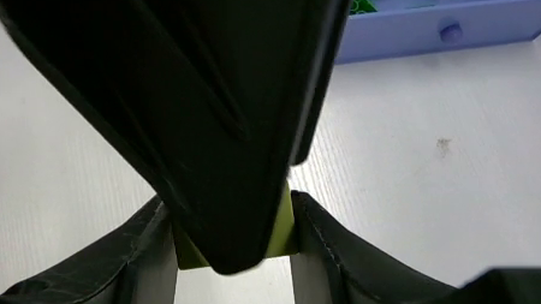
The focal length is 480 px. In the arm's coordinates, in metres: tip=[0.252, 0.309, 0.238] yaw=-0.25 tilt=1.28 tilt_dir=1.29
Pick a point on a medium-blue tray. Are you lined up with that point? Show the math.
Medium-blue tray: pixel (477, 16)
Spot straight below the gripper: (234, 200)
Offset right in the image ≈ 0.228 m
Offset up in the image ≈ 0.222 m
Image right, in the arm's axes = (cos(yaw), sin(yaw)) = (cos(-0.25), sin(-0.25)) = (0.969, -0.247)
Image up, in the arm's axes = (-sin(yaw), cos(yaw)) = (0.247, 0.969)
Move = offset right × image right + offset up × image up = 0.228 × (0.969, -0.247) + 0.222 × (0.247, 0.969) = (0.276, 0.159) m
Target = tip + move = (0.252, 0.309) + (0.276, 0.159) = (0.528, 0.468) m
Length of the move = √(0.276² + 0.159²) = 0.319 m
Lined up (within 0.02 m)? 0.319 ≥ 0.02, so no
